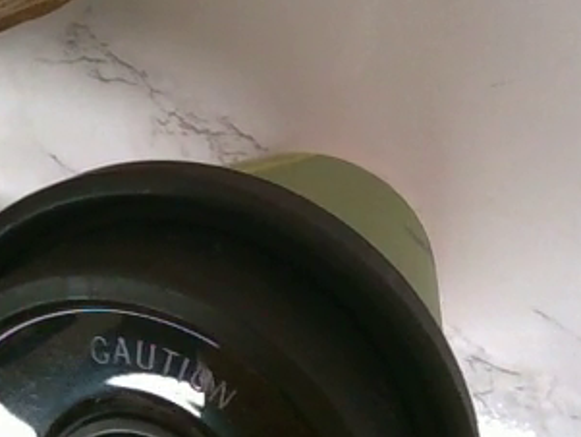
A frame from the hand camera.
As far as I can tell, the lid at (199, 356) is 89 mm from the camera.
From the point at (157, 89) to the lid at (199, 356) it is 136 mm.
Comparing how far the point at (464, 416) and the point at (157, 89) are from the camera, the farther is the point at (157, 89).
Measured from the camera, the farther of the point at (392, 62) and the point at (116, 260) is the point at (392, 62).
The estimated distance from the point at (392, 62) to the point at (224, 120) is 47 mm.
